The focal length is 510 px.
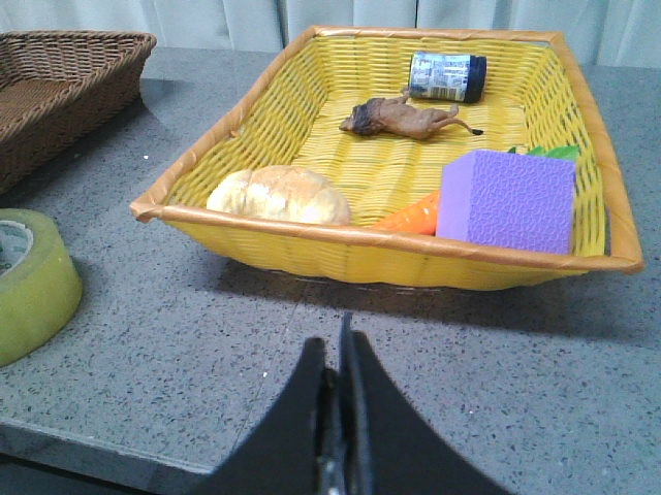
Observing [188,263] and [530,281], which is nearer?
[530,281]

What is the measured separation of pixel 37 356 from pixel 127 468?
3.92 inches

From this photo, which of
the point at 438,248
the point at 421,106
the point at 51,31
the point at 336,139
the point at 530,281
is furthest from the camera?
the point at 51,31

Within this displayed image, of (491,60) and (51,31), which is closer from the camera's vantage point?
(491,60)

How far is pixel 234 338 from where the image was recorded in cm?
31.9

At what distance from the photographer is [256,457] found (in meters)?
0.070

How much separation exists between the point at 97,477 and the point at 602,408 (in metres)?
0.273

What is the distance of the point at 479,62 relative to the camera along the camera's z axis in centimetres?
53.1

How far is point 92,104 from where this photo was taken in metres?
0.534

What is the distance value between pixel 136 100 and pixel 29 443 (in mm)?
460

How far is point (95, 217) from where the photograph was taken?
1.428ft

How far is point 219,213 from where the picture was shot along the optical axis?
0.975ft

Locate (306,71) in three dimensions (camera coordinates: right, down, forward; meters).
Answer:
(-0.023, -0.178, 0.554)

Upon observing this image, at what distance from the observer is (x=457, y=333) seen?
315 millimetres

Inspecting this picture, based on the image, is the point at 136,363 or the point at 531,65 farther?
the point at 531,65

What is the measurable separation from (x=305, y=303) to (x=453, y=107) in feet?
0.967

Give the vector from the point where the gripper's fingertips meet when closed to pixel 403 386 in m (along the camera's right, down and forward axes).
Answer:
(0.040, 0.052, 0.169)

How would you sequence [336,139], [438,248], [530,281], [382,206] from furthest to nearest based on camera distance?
[336,139] → [382,206] → [530,281] → [438,248]

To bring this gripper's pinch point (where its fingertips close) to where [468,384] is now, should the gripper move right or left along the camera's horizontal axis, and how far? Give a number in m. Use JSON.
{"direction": "right", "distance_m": 0.076}

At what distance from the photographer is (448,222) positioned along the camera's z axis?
1.053ft

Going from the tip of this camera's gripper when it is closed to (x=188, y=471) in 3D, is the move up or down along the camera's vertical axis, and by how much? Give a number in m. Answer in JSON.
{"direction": "down", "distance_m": 0.085}

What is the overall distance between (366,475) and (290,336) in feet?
0.843

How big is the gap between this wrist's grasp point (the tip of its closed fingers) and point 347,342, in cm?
1.3

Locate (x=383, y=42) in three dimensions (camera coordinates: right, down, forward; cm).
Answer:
(6.3, -21.6, 57.1)

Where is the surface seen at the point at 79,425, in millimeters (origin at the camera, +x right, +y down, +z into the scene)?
(-133, 102, 275)

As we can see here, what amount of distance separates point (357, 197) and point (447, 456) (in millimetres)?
366

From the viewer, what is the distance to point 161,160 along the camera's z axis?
51.1 cm
